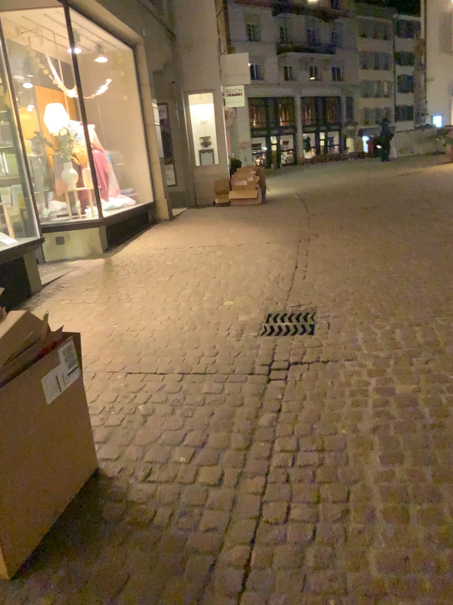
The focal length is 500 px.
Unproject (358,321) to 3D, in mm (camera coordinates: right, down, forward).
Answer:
(885, 170, 3326)

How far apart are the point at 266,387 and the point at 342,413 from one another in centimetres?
48

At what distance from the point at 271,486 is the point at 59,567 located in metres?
0.80

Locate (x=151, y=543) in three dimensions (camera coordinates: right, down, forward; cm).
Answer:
(-26, 86, 174)

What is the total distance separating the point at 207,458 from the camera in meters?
2.16

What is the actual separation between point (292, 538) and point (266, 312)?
2163 millimetres

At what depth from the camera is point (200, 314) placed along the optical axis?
3.81 metres

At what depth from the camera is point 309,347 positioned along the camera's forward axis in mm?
3064

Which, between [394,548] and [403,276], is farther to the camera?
[403,276]

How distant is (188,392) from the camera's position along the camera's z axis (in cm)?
270

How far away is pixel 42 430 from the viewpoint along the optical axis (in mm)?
1755

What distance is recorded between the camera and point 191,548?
1.71 metres

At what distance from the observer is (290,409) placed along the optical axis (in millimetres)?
2445

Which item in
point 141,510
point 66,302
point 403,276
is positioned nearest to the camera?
point 141,510

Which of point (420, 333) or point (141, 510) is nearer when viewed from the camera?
point (141, 510)

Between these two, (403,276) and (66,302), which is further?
(66,302)

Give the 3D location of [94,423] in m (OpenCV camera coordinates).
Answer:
(-0.64, 0.62, 2.45)

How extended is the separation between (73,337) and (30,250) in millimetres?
2862

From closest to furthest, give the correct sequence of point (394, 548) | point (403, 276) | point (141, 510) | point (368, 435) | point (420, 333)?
point (394, 548)
point (141, 510)
point (368, 435)
point (420, 333)
point (403, 276)

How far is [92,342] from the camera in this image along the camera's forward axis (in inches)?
136

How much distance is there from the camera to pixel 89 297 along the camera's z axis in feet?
14.6

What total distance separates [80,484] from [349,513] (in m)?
1.05

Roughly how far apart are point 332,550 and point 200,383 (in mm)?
1322
